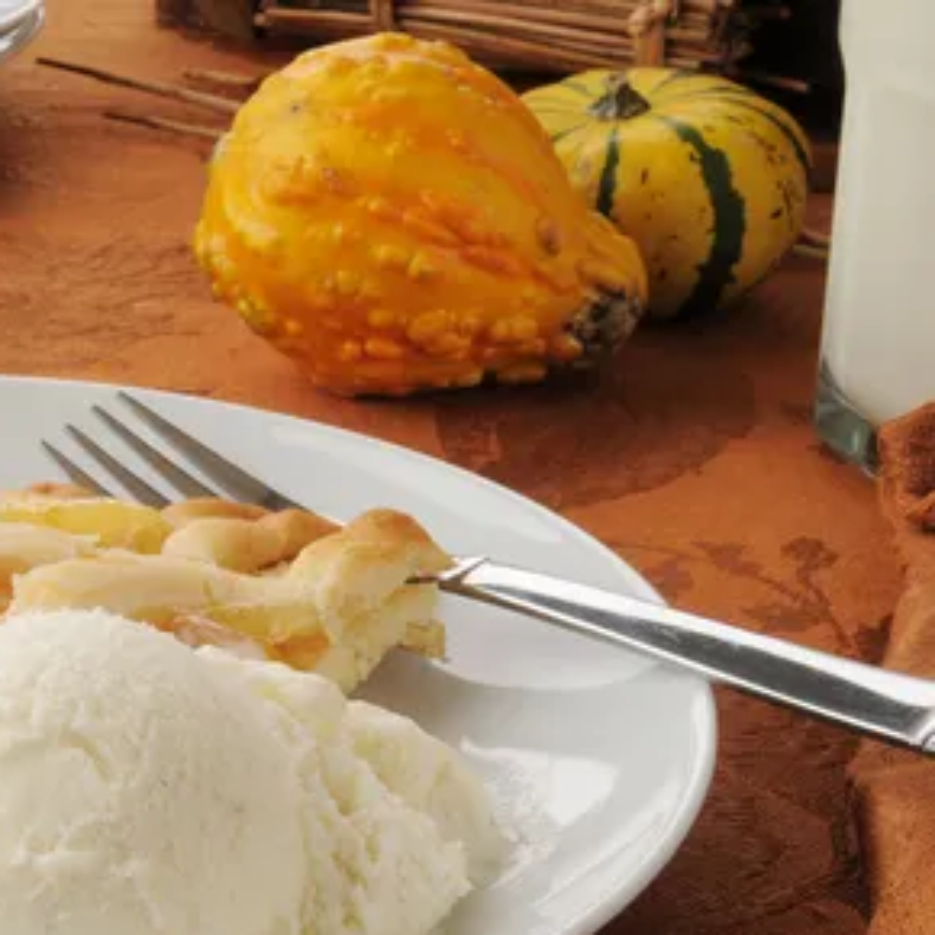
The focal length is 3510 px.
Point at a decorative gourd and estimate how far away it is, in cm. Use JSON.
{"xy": [411, 227], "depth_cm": 61.3}
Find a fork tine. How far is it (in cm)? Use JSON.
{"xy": [214, 462], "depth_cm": 56.3}
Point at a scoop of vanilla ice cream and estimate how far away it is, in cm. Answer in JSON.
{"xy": [78, 833], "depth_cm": 42.4}
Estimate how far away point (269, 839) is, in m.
0.43
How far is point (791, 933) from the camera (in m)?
0.47
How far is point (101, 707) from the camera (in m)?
0.43
